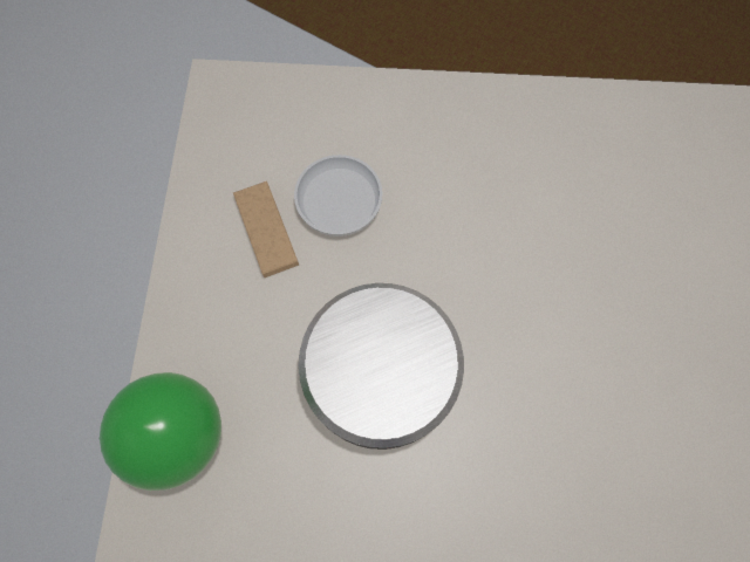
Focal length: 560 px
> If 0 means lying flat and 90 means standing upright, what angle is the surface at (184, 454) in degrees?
51°
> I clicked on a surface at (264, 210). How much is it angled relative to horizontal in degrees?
0°
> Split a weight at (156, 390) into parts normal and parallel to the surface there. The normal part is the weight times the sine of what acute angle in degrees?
52°
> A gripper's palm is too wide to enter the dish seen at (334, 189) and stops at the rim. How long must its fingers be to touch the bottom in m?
0.009 m
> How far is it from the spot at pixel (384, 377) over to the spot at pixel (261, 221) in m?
0.124 m
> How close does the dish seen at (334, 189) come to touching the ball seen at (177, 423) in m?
0.108 m
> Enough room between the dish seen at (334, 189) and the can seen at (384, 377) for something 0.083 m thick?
no
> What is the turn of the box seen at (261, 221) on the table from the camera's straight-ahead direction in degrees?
22°
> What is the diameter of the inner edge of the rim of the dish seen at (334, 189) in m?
0.050 m
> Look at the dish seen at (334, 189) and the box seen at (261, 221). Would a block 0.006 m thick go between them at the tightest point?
yes
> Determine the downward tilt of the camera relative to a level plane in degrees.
72°
